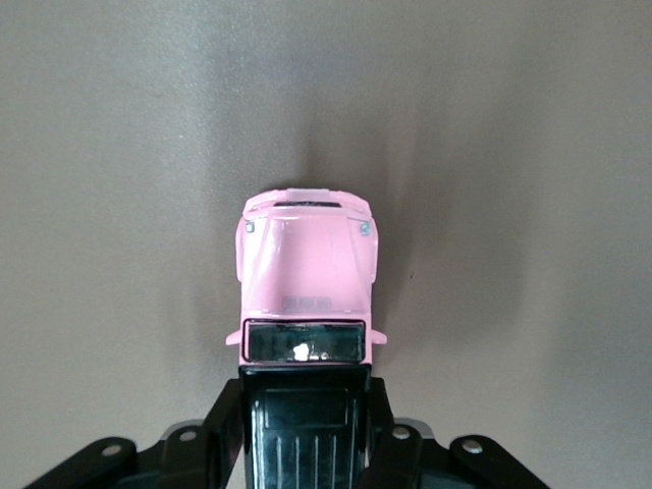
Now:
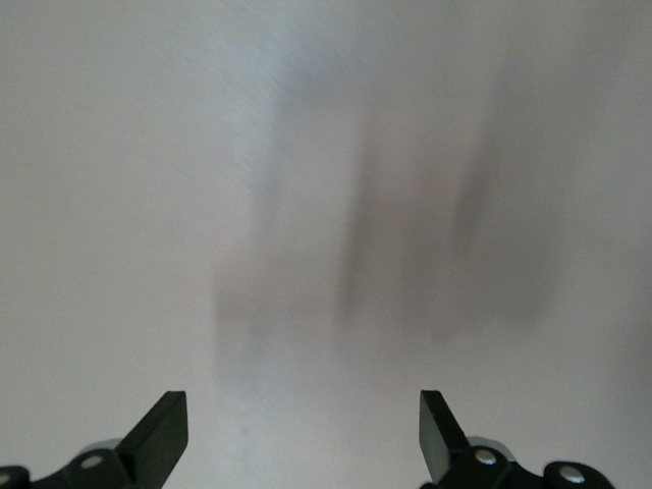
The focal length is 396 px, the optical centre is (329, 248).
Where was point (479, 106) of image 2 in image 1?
[391, 223]
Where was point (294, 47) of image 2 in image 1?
[201, 175]
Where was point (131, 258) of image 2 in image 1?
[46, 382]
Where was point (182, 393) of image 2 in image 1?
on the gripper
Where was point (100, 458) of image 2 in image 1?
on the gripper
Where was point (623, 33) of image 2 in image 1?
[520, 156]
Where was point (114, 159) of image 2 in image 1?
[18, 287]
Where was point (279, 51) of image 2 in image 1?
[186, 179]
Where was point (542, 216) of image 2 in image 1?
[461, 319]
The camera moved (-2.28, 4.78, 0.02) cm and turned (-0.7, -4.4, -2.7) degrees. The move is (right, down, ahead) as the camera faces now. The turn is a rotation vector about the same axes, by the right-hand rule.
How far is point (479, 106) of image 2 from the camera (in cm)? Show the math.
Same point in image 1: (391, 223)
Lens distortion: small
Corrected for the turn = (391, 223) rotated by (0.7, 4.4, 2.7) degrees = (424, 221)
Disparity in y = 221 - 106 = 115 px
Pixels from centre = 221 - 248 = -27 px
Depth = (focal length * move down - pixels from centre * move ahead) / disparity = (396 * 4.78 - (-27) * 0.02) / 115 = (1892.88 - (-0.54)) / 115 = 1893.42 / 115 = 16.5 cm
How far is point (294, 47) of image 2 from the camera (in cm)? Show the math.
Same point in image 1: (201, 175)
Lens distortion: small
Corrected for the turn = (201, 175) rotated by (0.7, 4.4, 2.7) degrees = (237, 166)
Disparity in y = 166 - 47 = 119 px
Pixels from centre = 166 - 248 = -82 px
Depth = (focal length * move down - pixels from centre * move ahead) / disparity = (396 * 4.78 - (-82) * 0.02) / 119 = (1892.88 - (-1.64)) / 119 = 1894.52 / 119 = 15.9 cm
